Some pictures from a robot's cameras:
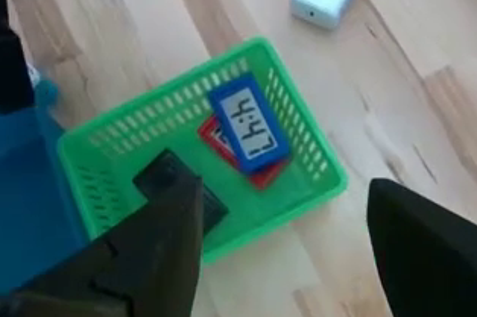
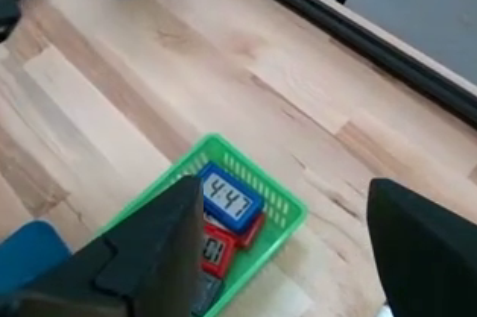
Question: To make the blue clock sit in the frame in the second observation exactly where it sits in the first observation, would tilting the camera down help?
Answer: Yes.

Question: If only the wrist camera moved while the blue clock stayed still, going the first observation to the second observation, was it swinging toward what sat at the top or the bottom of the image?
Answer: The top.

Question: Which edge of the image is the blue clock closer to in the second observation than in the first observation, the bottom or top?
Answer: Bottom.

